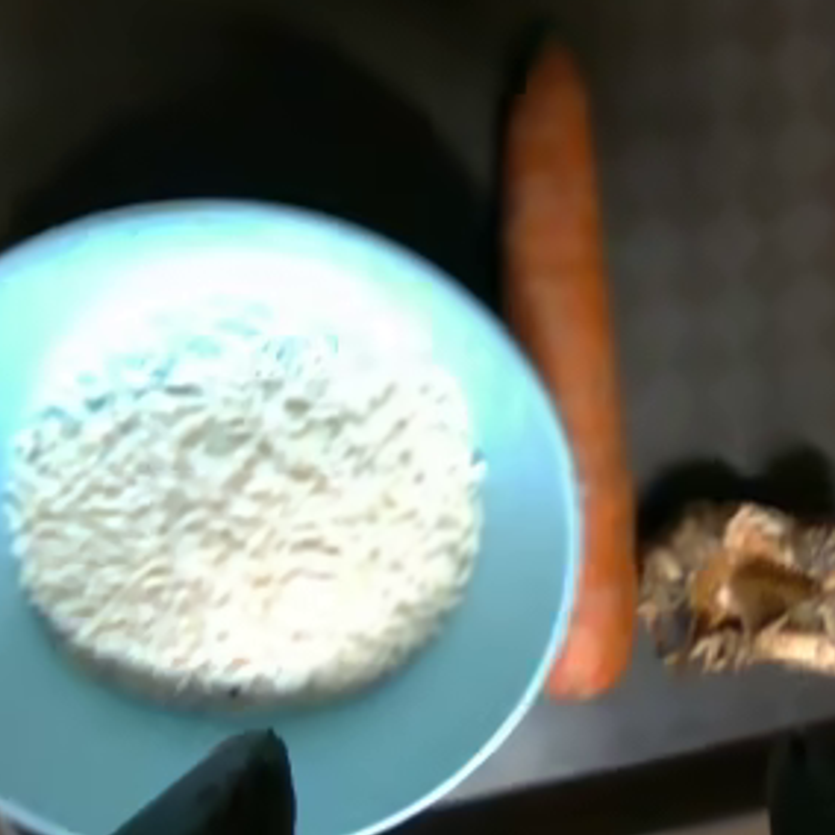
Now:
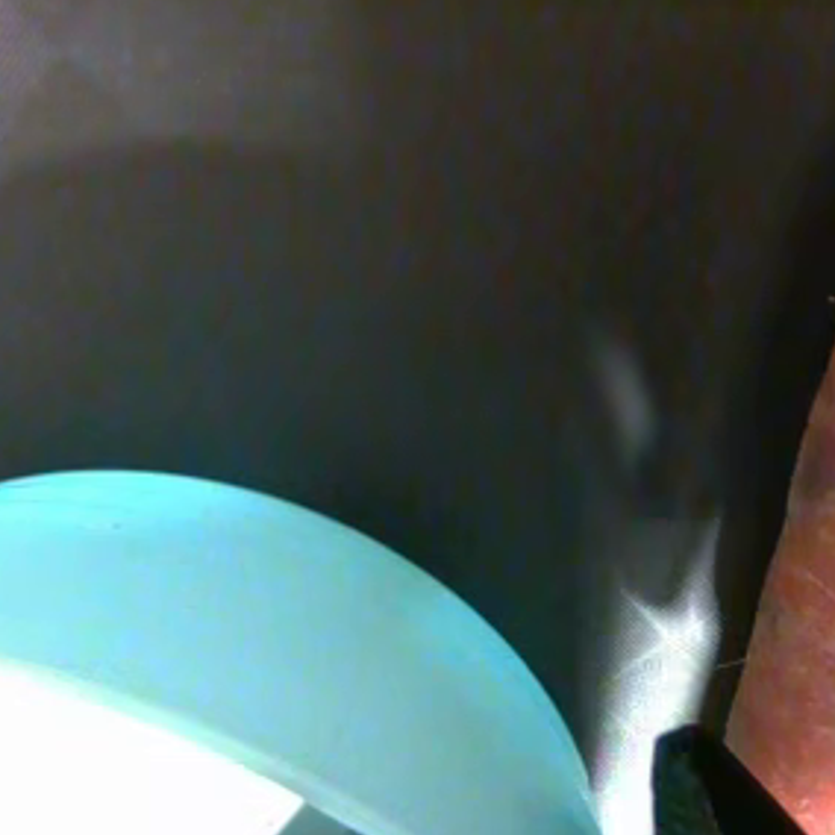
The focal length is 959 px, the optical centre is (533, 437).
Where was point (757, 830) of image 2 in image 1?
on the gripper
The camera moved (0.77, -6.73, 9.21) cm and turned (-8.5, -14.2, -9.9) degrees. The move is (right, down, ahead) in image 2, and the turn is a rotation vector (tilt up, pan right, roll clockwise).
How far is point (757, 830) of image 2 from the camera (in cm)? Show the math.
Match in image 1: it moves with the camera, so can't triangulate
Depth by eye ≈ 7.0 cm
